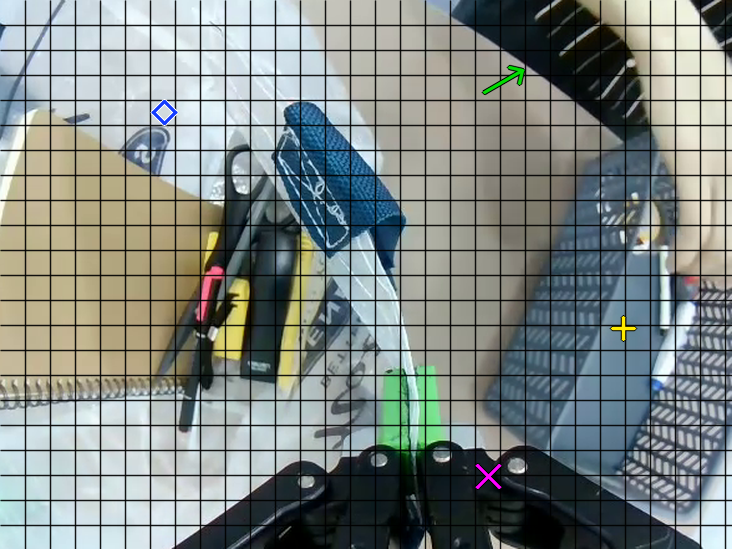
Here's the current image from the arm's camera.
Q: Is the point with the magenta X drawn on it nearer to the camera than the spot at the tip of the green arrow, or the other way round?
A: The point with the magenta X drawn on it.
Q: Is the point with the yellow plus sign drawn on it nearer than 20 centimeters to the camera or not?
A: No.
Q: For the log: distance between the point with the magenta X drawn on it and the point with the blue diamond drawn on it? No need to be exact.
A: 39 centimeters.
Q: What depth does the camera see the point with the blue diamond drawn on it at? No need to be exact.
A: 36 centimeters.
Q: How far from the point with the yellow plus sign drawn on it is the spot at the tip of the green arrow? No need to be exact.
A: 27 centimeters.
